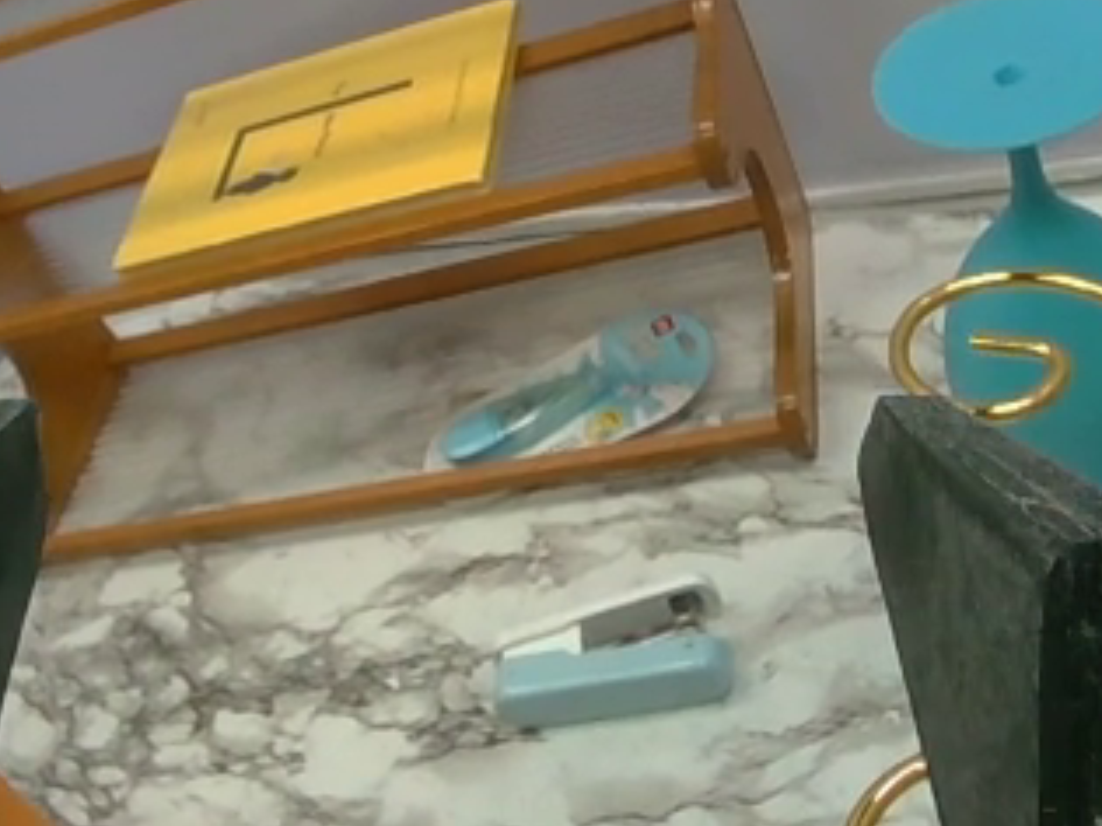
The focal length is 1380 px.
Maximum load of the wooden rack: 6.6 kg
### Report the depth value at the blue packet seen at (571, 397). Report lengths in meters. Tell me briefly.
Maybe 0.733 m.

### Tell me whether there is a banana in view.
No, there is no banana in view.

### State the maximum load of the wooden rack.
6.6 kg

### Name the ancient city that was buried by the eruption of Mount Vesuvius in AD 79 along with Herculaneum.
Pompeii

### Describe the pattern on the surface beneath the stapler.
It has a white and grey marble pattern with darker veins.

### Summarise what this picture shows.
A wooden rack holding a yellow booklet and a blue packaged item stands on a marbled surface, with a light blue and white stapler in front and a teal object to the right.

